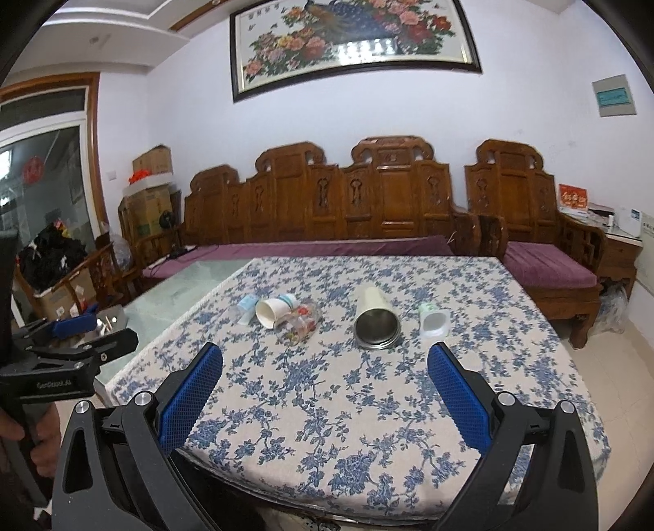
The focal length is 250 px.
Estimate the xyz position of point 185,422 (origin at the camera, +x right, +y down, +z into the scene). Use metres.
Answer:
(-0.052, 0.055, 0.071)

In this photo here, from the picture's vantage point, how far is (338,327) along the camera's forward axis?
1.824ft

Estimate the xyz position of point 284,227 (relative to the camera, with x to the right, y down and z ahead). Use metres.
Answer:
(-0.280, -0.328, 1.711)

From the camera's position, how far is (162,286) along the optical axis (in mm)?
915

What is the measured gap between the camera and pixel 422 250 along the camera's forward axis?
1.24 meters

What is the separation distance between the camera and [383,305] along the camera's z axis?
45.2 centimetres

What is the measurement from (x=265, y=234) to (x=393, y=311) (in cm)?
147.9

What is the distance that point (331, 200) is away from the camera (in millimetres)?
1587

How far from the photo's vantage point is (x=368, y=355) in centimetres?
45.9

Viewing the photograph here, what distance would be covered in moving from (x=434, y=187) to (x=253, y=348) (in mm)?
1379

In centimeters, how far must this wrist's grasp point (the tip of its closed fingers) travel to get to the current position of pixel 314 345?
39.3

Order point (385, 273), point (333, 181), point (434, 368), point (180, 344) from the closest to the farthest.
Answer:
1. point (434, 368)
2. point (180, 344)
3. point (385, 273)
4. point (333, 181)

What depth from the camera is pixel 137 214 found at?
168.4 cm

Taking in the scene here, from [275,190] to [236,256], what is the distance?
1.819 feet

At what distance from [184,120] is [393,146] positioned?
185.3 cm

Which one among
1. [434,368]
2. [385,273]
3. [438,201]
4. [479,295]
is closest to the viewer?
[434,368]

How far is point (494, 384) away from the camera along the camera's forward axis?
0.33 meters

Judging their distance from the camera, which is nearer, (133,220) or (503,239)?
(503,239)

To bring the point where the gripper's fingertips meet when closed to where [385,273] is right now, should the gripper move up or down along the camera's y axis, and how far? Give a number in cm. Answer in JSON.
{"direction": "up", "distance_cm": 4.3}

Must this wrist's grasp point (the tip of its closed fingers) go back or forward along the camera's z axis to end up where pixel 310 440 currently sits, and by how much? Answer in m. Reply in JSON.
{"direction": "forward", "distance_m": 0.173}

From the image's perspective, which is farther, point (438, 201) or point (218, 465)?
point (438, 201)

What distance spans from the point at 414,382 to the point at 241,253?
1.43m

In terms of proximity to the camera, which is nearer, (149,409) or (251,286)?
(149,409)

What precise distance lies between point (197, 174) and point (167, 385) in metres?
2.26

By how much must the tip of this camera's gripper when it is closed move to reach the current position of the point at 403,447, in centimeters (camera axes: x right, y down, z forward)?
(10.4, 19.6, 14.1)

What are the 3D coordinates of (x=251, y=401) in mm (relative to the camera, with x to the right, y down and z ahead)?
(-124, 214, 374)

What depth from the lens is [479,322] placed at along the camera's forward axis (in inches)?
19.28
